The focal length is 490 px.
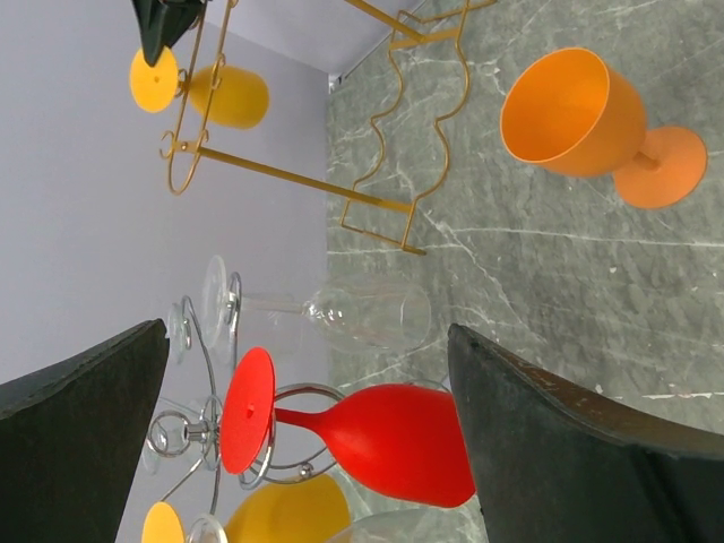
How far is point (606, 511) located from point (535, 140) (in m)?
0.38

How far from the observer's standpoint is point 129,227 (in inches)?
27.06

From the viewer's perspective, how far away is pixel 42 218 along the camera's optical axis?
621mm

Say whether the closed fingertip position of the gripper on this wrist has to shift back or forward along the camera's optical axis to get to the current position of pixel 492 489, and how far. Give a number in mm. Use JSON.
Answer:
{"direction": "back", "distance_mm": 37}

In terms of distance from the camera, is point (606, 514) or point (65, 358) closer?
point (606, 514)

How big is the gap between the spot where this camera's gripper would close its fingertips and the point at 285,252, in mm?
698

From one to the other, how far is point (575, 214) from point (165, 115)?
61.8 centimetres

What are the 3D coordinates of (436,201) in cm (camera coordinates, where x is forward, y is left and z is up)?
(67.8, -10.0, 9.5)

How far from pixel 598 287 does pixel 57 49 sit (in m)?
0.78

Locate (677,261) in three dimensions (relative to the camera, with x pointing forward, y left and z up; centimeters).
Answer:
(43.4, -26.7, 0.8)

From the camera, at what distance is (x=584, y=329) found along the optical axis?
488mm

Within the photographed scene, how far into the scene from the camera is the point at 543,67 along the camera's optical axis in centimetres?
37.9

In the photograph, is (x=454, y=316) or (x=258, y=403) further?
(x=454, y=316)

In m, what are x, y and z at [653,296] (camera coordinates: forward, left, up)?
(0.444, -0.254, -0.022)

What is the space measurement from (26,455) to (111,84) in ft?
2.59

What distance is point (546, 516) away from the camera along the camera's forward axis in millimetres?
85

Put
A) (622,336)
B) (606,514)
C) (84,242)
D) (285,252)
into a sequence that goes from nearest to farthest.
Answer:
(606,514), (622,336), (84,242), (285,252)

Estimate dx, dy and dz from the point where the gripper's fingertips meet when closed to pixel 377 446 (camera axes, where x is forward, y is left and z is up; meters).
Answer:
(0.166, -0.027, -0.094)

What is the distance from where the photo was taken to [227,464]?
28.5 cm

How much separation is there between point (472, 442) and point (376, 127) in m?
0.69

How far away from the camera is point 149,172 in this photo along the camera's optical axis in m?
0.72

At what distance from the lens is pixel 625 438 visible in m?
0.07

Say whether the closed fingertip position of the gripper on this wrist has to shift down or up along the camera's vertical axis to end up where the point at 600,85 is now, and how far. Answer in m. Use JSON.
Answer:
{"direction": "up", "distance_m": 0.161}

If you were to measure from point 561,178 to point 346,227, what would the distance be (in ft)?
1.28

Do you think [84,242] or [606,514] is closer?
[606,514]

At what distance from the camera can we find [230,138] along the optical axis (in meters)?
0.83

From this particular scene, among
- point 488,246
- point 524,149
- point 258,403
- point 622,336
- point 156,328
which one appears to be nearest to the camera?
point 156,328
